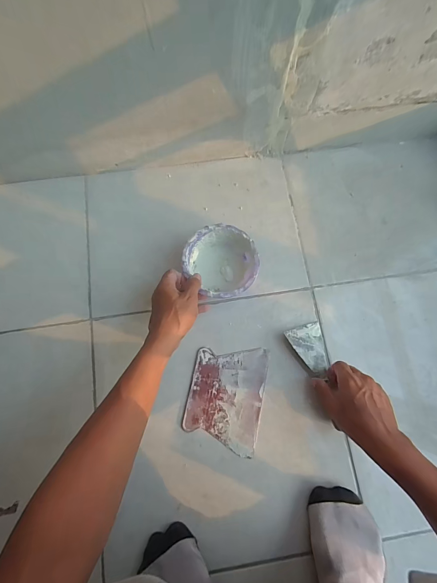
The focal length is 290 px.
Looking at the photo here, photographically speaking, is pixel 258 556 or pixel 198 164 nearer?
pixel 258 556

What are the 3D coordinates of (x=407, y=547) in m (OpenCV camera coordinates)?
(0.292, 0.395, 0.445)

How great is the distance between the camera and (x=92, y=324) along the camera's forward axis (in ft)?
1.668

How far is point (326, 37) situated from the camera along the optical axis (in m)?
0.382

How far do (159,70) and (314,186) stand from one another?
34.0 centimetres

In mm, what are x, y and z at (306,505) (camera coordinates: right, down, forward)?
(136, 329, 443)

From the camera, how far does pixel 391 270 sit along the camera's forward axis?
1.782 feet

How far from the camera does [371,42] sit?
39.6cm

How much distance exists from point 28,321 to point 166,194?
0.343 m

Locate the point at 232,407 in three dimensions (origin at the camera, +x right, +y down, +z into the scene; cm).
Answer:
(2.3, 19.2, 47.7)

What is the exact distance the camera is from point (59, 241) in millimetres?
541

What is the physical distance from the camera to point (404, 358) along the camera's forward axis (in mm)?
510

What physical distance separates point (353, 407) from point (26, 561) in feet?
1.241

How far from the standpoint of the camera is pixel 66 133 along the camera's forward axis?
0.487 meters

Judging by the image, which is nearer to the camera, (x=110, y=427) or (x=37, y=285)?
(x=110, y=427)

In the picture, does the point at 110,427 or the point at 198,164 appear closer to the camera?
the point at 110,427

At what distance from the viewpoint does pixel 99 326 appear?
1.672 ft

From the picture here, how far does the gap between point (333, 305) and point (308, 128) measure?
0.335 metres

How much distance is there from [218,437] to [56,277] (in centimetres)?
40.0

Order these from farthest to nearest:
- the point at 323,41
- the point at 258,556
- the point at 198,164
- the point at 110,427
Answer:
1. the point at 198,164
2. the point at 258,556
3. the point at 323,41
4. the point at 110,427

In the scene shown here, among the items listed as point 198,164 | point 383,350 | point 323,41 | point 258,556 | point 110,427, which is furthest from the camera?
point 198,164

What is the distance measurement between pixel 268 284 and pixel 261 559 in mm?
422

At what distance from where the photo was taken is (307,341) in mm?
496
